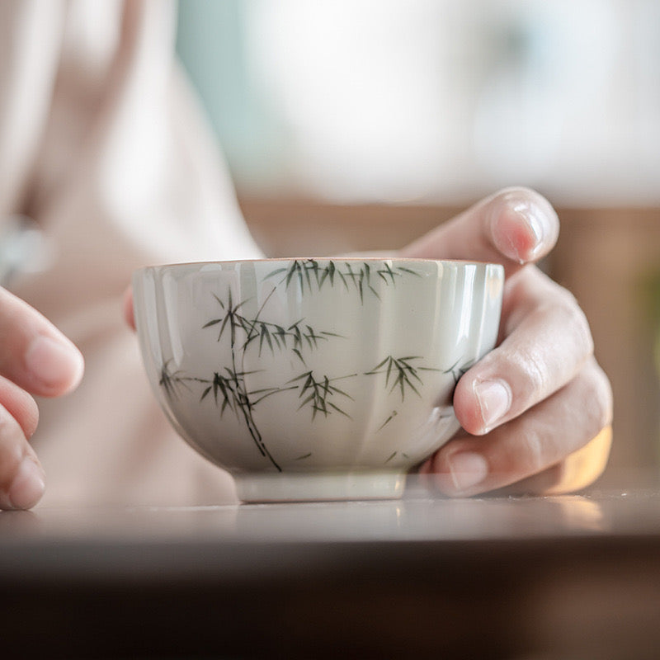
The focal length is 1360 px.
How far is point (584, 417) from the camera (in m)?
0.380
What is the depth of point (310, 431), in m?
0.316
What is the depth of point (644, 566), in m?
0.208
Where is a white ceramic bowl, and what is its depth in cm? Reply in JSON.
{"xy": [314, 364], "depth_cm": 31.0}
